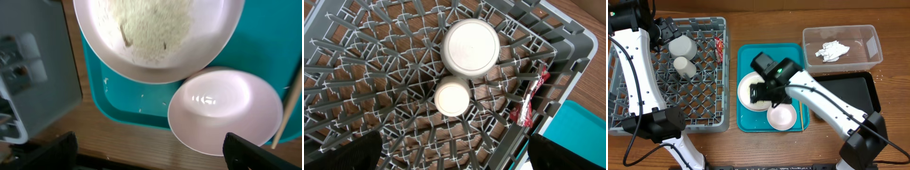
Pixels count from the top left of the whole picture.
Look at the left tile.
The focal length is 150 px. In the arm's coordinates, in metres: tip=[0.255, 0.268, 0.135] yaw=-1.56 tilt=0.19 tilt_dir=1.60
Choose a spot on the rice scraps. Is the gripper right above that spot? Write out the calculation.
Rice scraps: pixel (151, 23)
Going straight down, the gripper lands at: (167, 71)
Gap right in the picture: about -0.023 m
Gap up in the picture: about 0.060 m
Picture right, in the arm's axes = (cos(yaw), sin(yaw)) = (cos(-1.56), sin(-1.56)) = (0.011, -1.000)
Picture up, in the arm's axes = (-sin(yaw), cos(yaw)) = (1.000, 0.011)
Move = gap right * picture right + gap up * picture up = -0.023 * (0.011, -1.000) + 0.060 * (1.000, 0.011) = (0.060, 0.024) m
Target = tip + move = (0.255, 0.268) + (0.060, 0.024) = (0.315, 0.292) m
Length of the move = sqrt(0.060^2 + 0.024^2) = 0.065 m
Lined up (within 0.02 m)? 0.065 >= 0.02, so no
